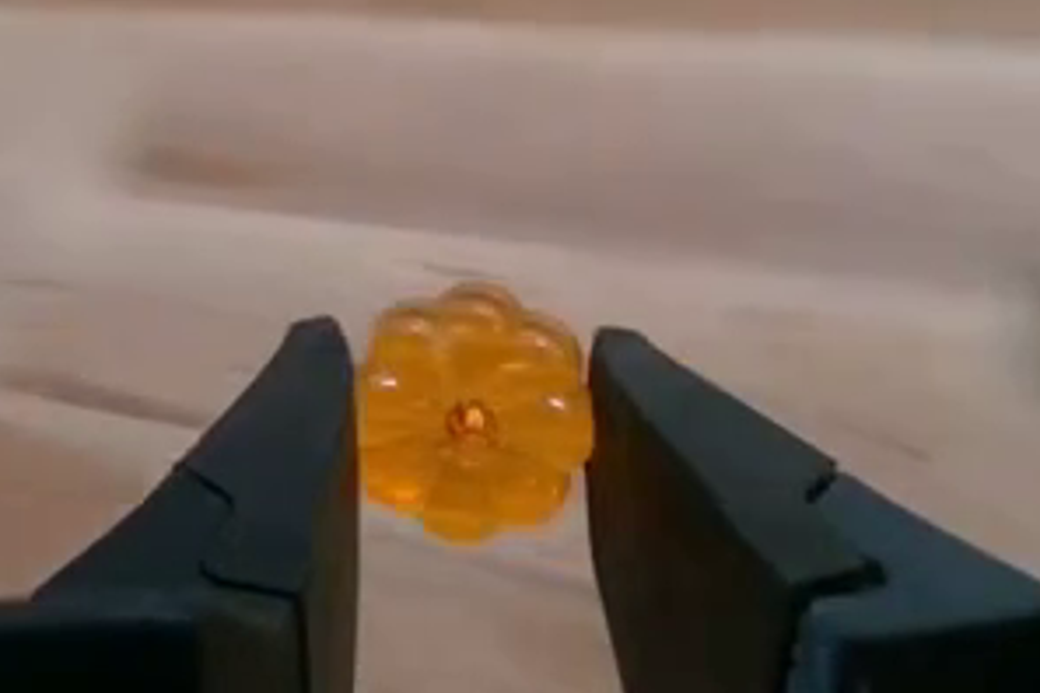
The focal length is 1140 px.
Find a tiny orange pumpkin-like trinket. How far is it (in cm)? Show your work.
Position in the image: (474, 407)
Edge pixels: (465, 284), (483, 536)
Size in pixels = sqrt((483 - 465)^2 + (536 - 284)^2) = 253 px
Real size: about 2.2 cm
Distance from the camera = focal length * real size / size in pixels = 1140 * 2.2 / 253 = 9.9 cm
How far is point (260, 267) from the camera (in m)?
0.23
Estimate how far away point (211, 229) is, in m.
0.24
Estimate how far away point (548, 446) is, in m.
0.10
